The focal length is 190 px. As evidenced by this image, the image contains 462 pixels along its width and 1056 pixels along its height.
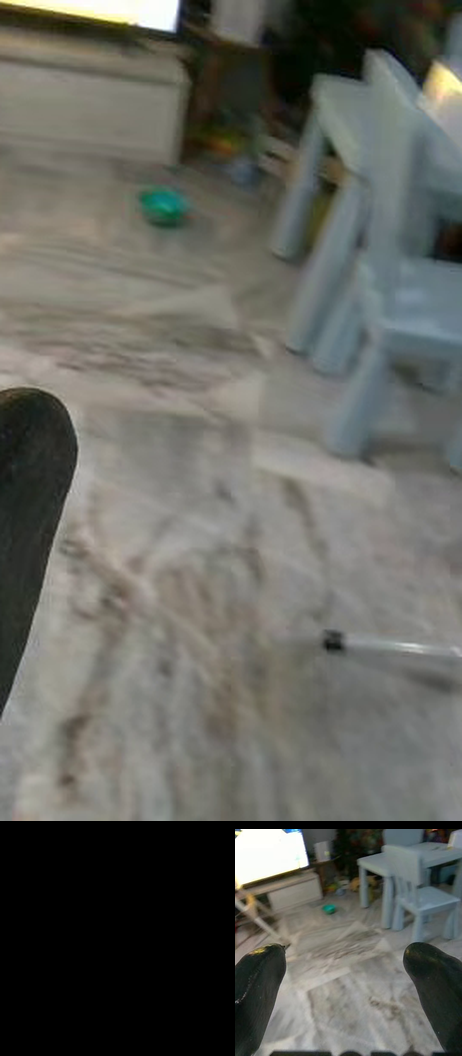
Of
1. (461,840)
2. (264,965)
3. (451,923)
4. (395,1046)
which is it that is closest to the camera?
(264,965)

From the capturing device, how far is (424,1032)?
88.7 cm

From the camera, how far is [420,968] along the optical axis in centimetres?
9.4

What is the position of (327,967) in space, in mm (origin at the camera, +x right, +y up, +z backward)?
(-141, -166, -1283)

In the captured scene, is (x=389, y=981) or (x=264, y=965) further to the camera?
(x=389, y=981)

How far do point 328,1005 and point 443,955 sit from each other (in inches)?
40.48

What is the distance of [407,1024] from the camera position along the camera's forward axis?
3.025ft

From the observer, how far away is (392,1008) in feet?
3.254

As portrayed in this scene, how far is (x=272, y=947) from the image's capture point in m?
0.088

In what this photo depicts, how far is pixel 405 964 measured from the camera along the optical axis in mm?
110

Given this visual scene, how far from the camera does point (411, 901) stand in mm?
1240

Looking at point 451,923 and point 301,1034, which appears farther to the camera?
point 451,923

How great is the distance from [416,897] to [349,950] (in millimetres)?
564

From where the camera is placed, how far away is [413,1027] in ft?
2.979

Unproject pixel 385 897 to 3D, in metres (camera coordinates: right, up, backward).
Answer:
(0.265, 0.324, -1.427)

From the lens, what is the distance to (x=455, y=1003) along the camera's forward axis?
7.0cm

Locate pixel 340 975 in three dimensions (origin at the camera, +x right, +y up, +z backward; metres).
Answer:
(-0.053, -0.210, -1.210)

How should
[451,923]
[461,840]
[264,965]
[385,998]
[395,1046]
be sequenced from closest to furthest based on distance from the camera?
[264,965] < [461,840] < [395,1046] < [385,998] < [451,923]

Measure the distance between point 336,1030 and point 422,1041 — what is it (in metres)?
0.382

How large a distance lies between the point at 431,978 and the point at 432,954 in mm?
11

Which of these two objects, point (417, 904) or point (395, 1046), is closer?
point (395, 1046)

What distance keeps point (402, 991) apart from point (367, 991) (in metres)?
0.185

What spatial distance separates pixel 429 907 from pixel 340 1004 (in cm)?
76.7
